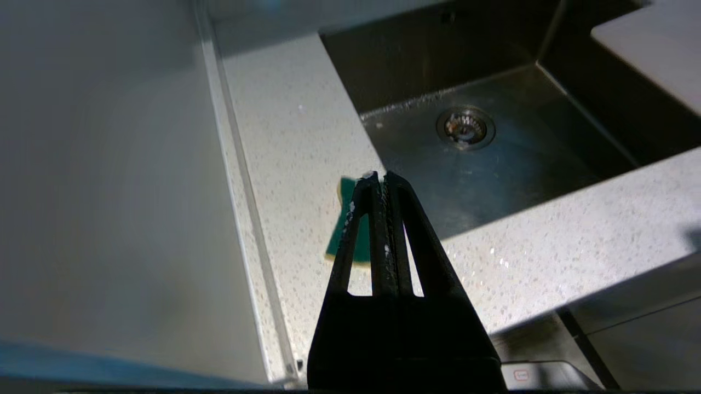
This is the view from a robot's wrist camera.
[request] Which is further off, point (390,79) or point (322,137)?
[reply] point (390,79)
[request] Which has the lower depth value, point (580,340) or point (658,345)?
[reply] point (658,345)
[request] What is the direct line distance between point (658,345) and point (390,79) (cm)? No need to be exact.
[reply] 87
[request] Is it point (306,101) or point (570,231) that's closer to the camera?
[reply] point (570,231)
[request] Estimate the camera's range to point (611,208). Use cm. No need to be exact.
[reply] 39
